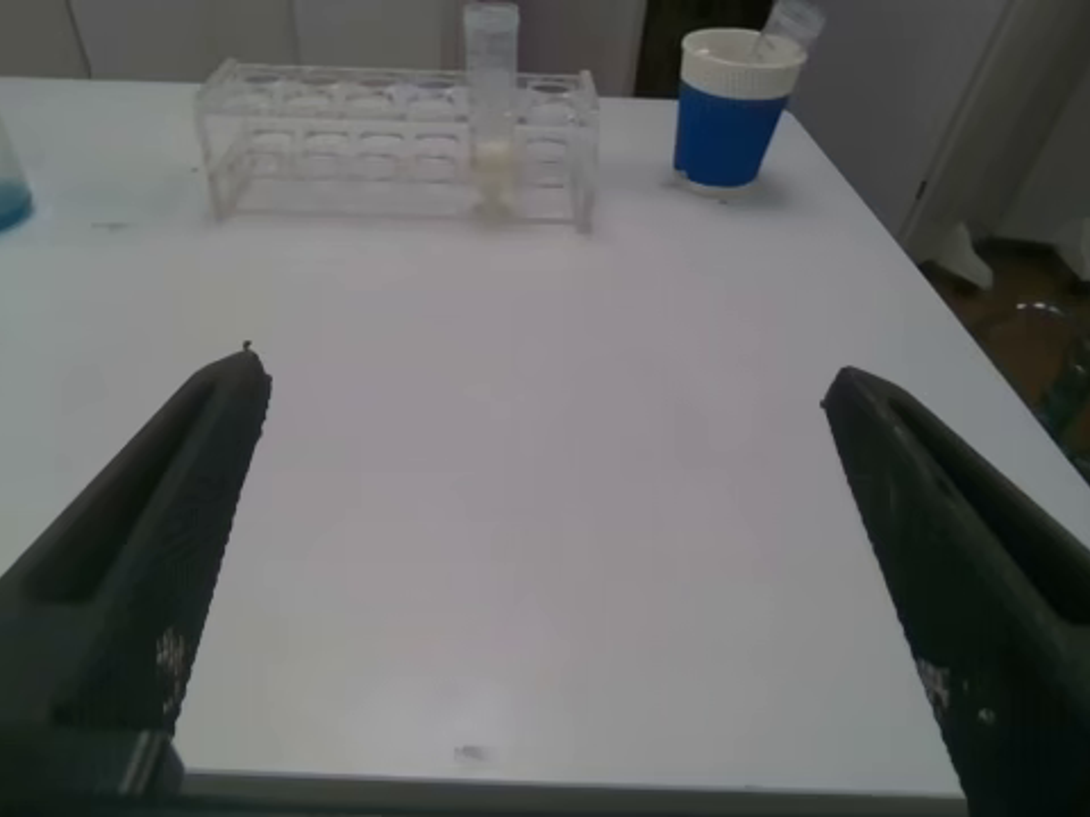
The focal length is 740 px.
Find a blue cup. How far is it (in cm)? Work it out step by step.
Position in the image: (741, 82)
Edges: (680, 108), (780, 115)
Size in the image = √((780 − 680)² + (115 − 108)²) = 100 px
Real size ≈ 6.3 cm
Distance from the camera = focal length × real size / size in the image = 740 × 6.3 / 100 = 46.6 cm
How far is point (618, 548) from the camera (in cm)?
27.9
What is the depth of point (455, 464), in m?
0.310
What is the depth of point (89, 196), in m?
0.485
